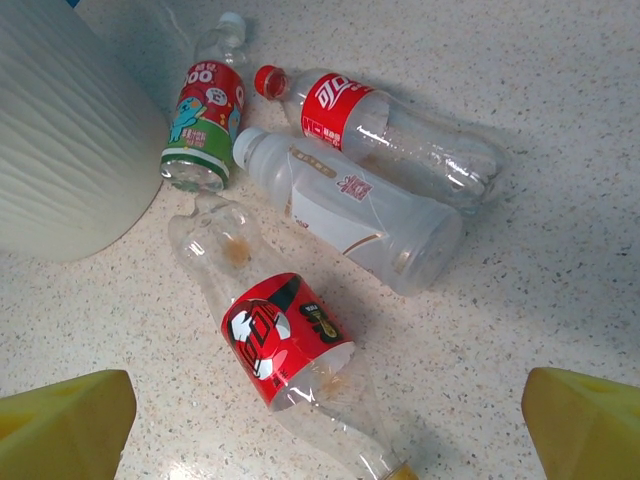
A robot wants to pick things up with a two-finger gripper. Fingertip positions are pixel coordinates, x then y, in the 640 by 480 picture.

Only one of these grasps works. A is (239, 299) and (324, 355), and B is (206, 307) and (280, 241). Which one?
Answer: B

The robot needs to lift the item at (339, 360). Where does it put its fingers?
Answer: [[207, 322], [294, 246]]

